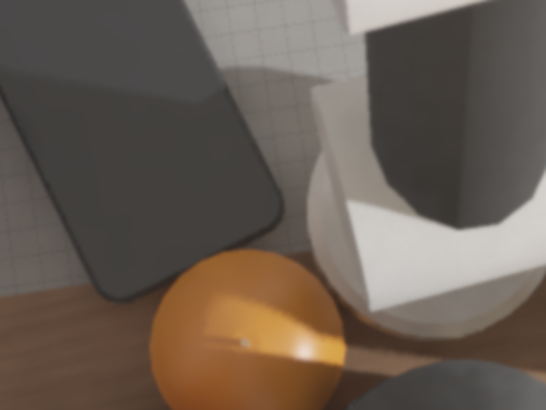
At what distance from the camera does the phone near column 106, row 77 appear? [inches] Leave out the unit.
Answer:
28.3
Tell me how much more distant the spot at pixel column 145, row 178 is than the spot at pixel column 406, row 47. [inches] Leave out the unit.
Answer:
10.7
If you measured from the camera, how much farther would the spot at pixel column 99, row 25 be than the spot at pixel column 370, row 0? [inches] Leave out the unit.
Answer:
13.8
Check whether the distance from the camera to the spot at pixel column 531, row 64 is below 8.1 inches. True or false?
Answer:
false
